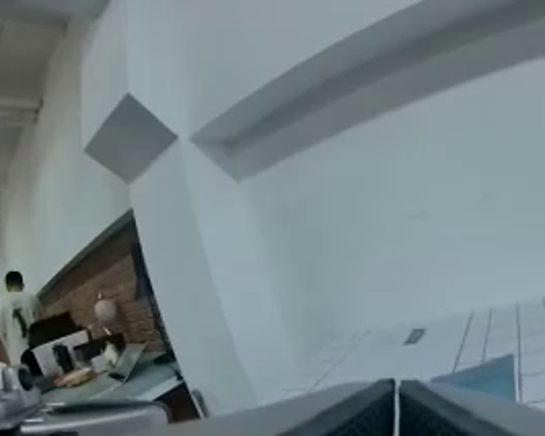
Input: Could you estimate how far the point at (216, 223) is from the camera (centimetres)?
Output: Maybe 101.7 centimetres.
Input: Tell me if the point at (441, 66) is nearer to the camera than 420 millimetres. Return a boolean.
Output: false
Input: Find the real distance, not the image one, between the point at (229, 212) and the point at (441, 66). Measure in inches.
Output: It's about 30.0 inches.
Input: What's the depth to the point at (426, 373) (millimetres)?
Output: Roughly 474 millimetres.
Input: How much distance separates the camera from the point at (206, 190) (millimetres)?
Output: 1026 millimetres.
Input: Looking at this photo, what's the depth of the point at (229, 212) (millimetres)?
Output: The depth is 1056 millimetres.
